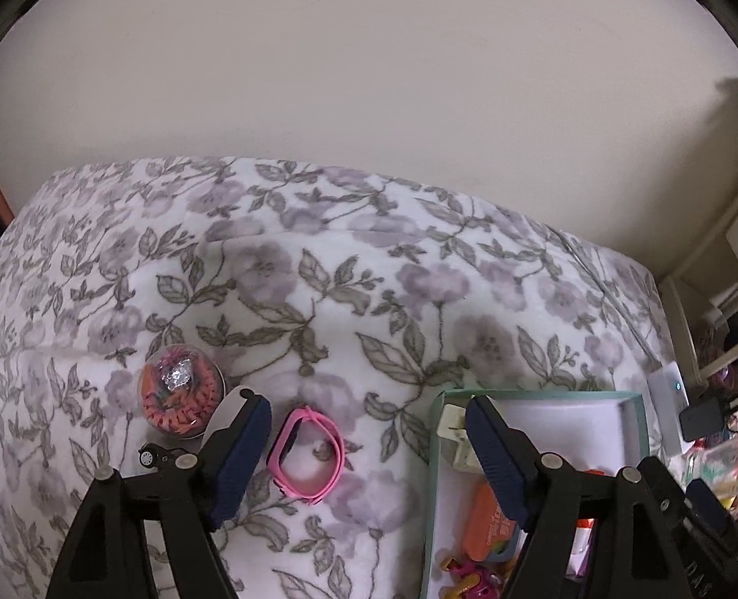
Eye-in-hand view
### Nearer to camera: the point at x=351, y=350, or the point at x=217, y=472?
The point at x=217, y=472 is closer to the camera.

### is the camera less than 13 centimetres away from the point at x=584, y=318
no

### Distance from camera to the point at x=252, y=179 minus distance to the point at x=446, y=518: what is it?
It's 17.5 centimetres deeper.

### What distance is the point at x=484, y=359 from the camera at?
It's about 24.7 centimetres away.

### Looking at this photo, what's the depth of the point at x=561, y=469?
The point at x=561, y=469 sits about 6.2 centimetres away.

### Roughly how far is the point at x=217, y=472 from the point at x=446, y=518 in the actual scene?
That's roughly 18.0 centimetres.

